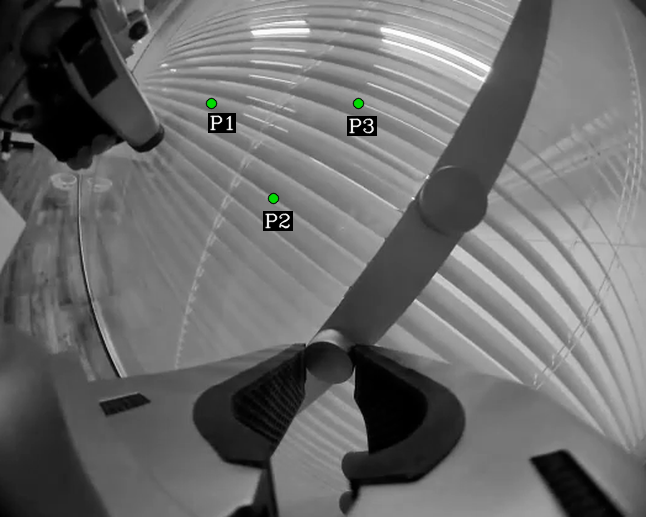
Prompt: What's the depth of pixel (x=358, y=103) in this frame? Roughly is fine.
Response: 5 inches.

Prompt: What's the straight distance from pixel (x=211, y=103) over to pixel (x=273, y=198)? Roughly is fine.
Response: My estimate is 8 inches.

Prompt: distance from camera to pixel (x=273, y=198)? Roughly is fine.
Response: 7 inches.

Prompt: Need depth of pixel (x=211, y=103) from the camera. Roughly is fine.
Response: 8 inches.

